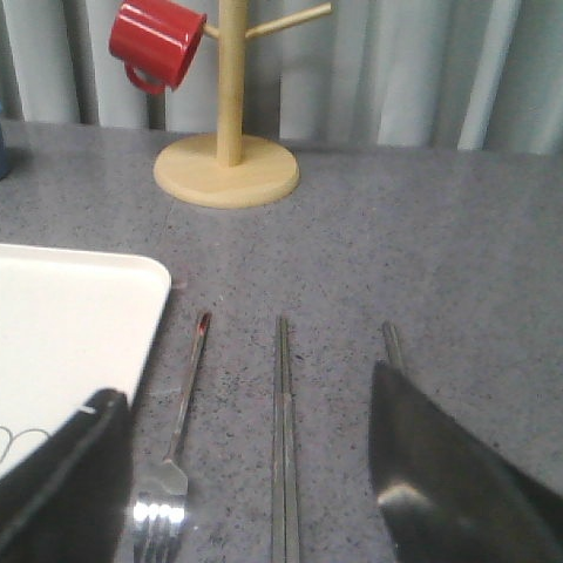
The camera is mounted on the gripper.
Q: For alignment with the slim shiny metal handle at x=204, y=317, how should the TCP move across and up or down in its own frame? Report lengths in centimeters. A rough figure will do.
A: left: 3 cm, down: 11 cm
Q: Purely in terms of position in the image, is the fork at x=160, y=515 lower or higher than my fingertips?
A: lower
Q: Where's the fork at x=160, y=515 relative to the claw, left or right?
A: left
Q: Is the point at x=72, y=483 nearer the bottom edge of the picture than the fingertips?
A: yes
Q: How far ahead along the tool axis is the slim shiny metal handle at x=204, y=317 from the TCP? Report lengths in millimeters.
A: about 275 mm
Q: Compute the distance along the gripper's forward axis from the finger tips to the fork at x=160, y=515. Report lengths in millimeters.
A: about 127 mm
